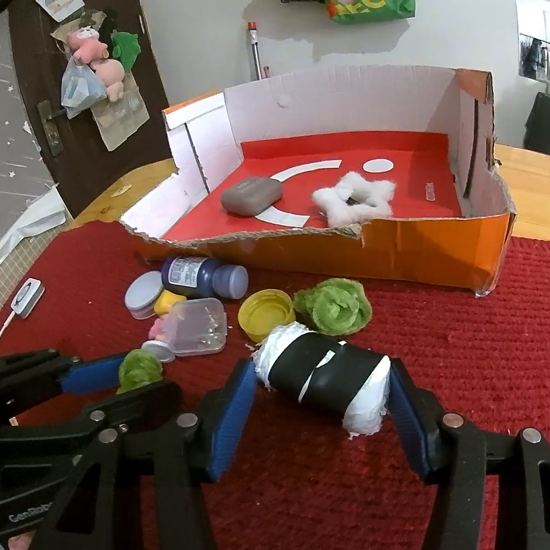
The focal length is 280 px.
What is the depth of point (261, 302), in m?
0.157
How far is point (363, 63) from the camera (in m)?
0.885
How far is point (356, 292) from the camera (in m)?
0.126
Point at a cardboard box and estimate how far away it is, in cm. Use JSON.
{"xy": [303, 129], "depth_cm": 29.7}
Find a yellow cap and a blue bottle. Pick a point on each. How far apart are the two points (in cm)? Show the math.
Yellow cap: pixel (267, 309), depth ≈ 15.6 cm
Blue bottle: pixel (194, 278), depth ≈ 16.2 cm
Difference in the image plane ≈ 5.1 cm
Depth difference = 16.2 − 15.6 = 0.6 cm
Distance = √(difference in the image plane² + depth difference²) = √(5.1² + 0.6²) = 5.1 cm
